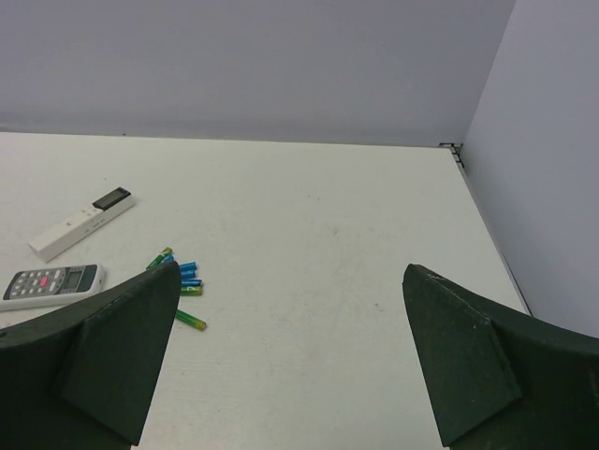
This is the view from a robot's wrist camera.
Is the surface at (x=263, y=145) farther from the camera than the surface at (x=116, y=348)? yes
Work out how far the surface at (x=175, y=234) is from the camera's viewpoint. 541 mm
i need the depth for the surface at (x=180, y=113) 739 mm
